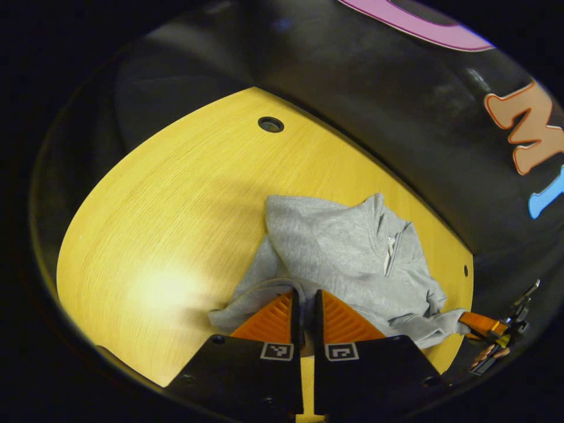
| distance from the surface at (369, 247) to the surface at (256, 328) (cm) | 23 |
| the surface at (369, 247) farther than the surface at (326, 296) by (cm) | 14 |
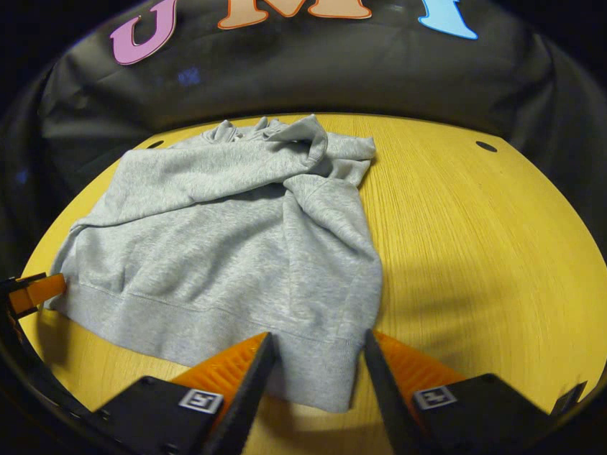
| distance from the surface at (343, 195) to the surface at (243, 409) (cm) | 21 |
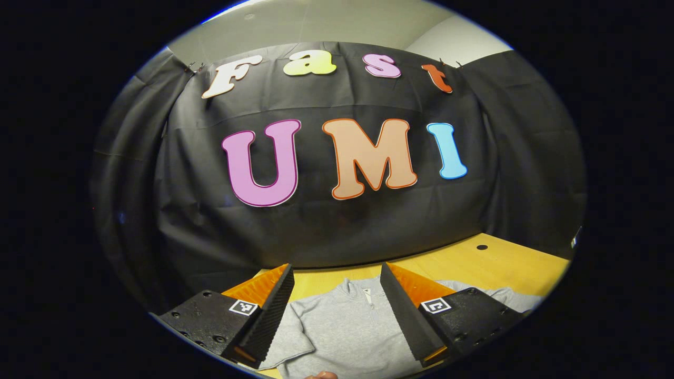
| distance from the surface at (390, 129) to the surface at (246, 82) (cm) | 72 |
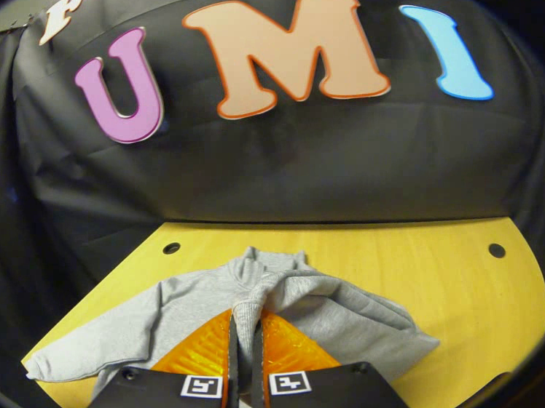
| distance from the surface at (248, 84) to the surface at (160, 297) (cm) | 53 |
